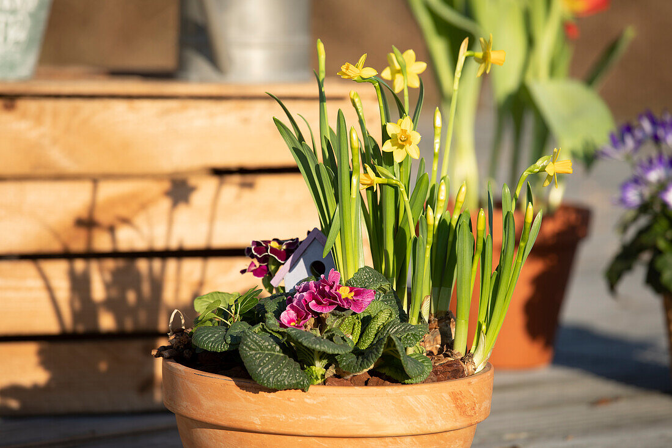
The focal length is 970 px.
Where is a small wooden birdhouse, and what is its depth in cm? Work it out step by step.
Pixel: (305, 261)
Edge pixels: (275, 286), (326, 242)
Size in the image = √((326 - 275)² + (286 - 242)²) = 67 px
True size ≈ 5.3 cm
Depth = focal length × true size / size in the image = 970 × 5.3 / 67 = 76.7 cm
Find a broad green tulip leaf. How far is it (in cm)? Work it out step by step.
Pixel: (572, 114)
Edge pixels: (539, 80), (600, 143)
Size in the image = √((600 - 539)² + (143 - 80)²) = 88 px
True size ≈ 11.2 cm
Depth = focal length × true size / size in the image = 970 × 11.2 / 88 = 123.5 cm
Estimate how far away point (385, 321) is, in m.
0.72
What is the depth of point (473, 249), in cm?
71.8
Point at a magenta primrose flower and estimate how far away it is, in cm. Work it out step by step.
Pixel: (323, 300)
Edge pixels: (280, 315), (373, 290)
Size in the image = √((373 - 280)² + (315 - 290)²) = 96 px
True size ≈ 6.8 cm
Depth = focal length × true size / size in the image = 970 × 6.8 / 96 = 68.7 cm
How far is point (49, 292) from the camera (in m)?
1.05
